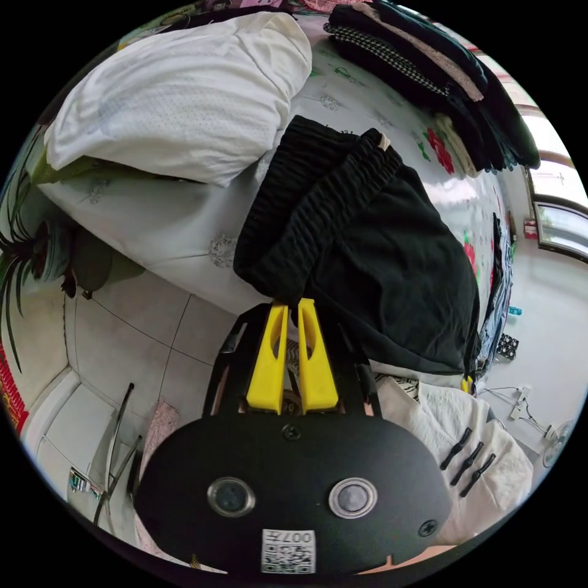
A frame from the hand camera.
Q1. What's the distance from my viewpoint to the bed @ x=158, y=226, in mm? Digits only.
A1. 157

Q2. distance from camera to point x=213, y=314, in mm? Digits only.
A2. 1101

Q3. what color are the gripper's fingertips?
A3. bright yellow

Q4. What depth would a depth sensor at the camera report for point x=229, y=297, in mm? Digits only.
A4. 217

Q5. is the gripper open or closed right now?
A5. mostly closed

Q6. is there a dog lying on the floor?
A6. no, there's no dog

Q7. Compare point x=326, y=366 with point x=201, y=244: which one is closer to the camera?
A7. point x=326, y=366

